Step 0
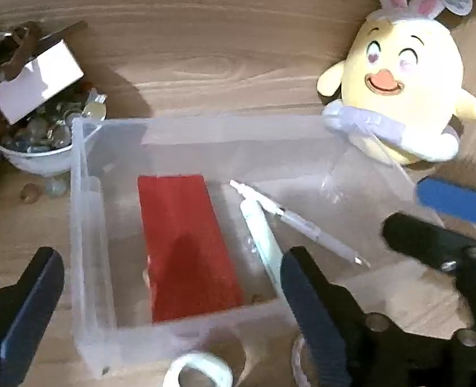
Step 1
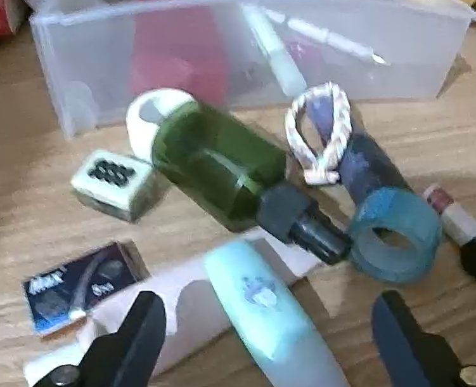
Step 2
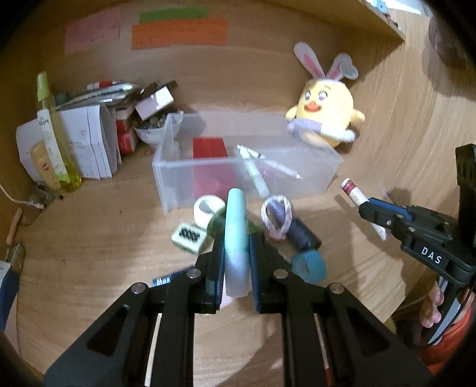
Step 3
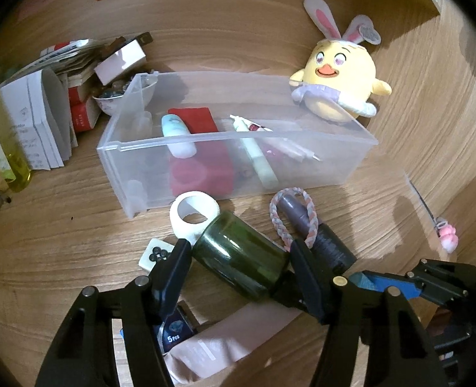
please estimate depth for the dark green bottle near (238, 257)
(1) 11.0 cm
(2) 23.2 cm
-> 1
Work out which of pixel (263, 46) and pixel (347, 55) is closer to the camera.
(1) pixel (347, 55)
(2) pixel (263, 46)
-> 1
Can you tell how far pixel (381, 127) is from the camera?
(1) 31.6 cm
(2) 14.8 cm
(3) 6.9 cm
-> 1
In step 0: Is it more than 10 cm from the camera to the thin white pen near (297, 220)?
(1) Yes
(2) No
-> 1
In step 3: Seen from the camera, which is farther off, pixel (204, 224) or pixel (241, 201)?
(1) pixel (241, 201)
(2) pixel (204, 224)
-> 1
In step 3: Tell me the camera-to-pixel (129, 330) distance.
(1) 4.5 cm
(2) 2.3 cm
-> 1
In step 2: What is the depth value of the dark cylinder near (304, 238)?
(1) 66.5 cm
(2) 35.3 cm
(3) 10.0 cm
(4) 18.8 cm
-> 4
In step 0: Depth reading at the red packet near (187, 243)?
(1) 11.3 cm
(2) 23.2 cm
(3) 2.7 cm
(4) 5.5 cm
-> 2
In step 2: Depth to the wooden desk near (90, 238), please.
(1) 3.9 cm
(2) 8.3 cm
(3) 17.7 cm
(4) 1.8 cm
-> 3
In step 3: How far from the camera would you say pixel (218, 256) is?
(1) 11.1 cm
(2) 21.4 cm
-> 1
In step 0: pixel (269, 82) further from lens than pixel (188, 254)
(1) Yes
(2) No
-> 1
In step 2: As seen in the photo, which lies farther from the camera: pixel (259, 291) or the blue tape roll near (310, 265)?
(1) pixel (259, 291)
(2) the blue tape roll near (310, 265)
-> 2
